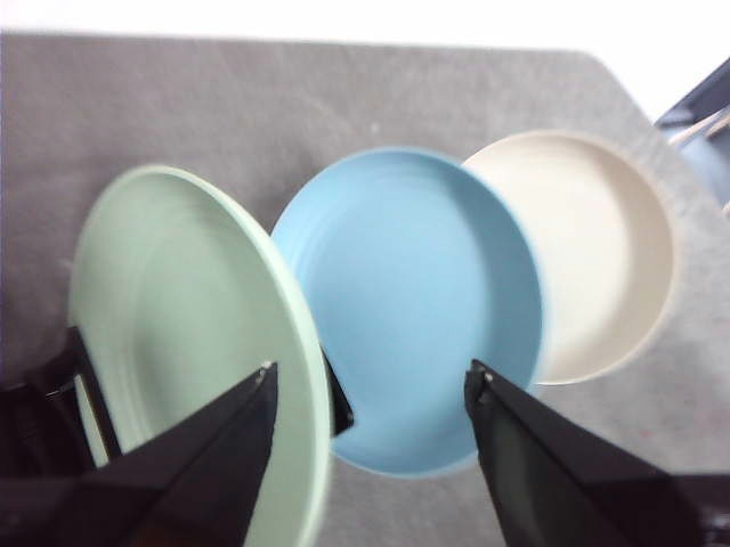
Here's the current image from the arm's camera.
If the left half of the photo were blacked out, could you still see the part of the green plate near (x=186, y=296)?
no
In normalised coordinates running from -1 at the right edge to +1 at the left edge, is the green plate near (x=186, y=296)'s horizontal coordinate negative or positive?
positive
